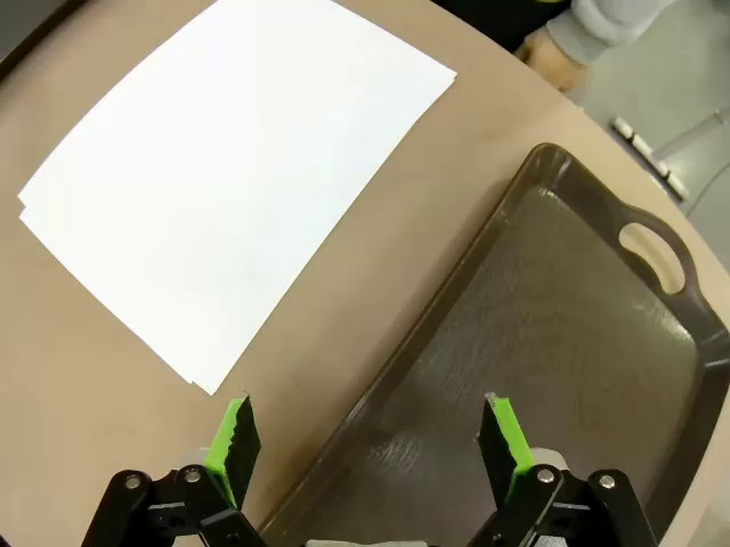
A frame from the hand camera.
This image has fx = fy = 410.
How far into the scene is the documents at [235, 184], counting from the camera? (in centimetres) 25.9cm
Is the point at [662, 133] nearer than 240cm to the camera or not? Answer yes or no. yes
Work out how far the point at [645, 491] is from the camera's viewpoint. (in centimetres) 25.9cm
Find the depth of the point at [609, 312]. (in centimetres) 27.9cm
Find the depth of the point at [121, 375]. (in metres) 0.227m
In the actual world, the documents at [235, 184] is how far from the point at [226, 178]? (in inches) 0.3in
